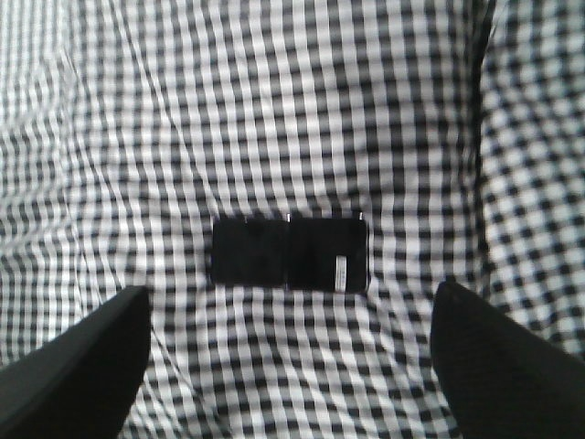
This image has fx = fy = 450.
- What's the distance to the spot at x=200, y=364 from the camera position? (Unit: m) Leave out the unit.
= 0.443
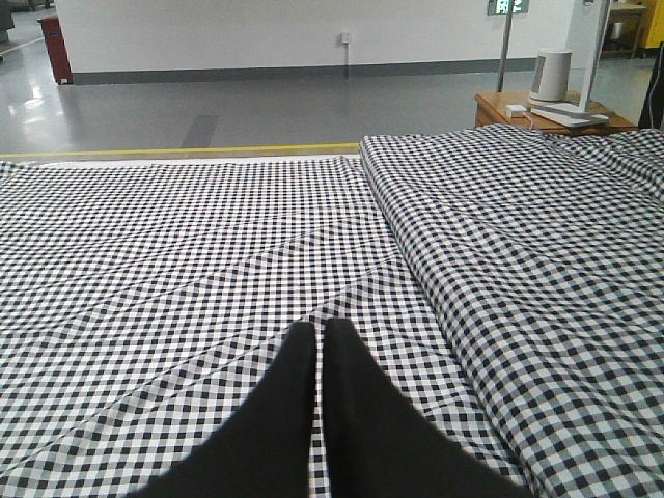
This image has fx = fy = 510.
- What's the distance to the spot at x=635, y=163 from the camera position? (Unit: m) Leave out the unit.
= 1.228
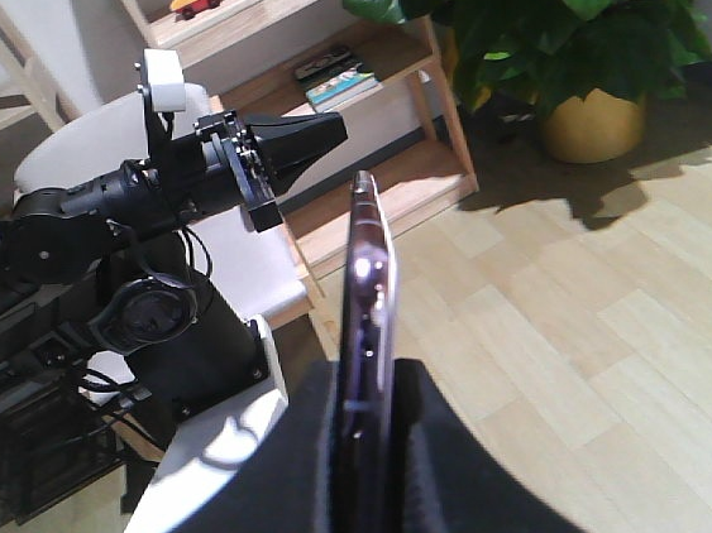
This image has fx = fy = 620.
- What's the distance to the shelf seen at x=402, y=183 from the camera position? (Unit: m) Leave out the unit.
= 2.004
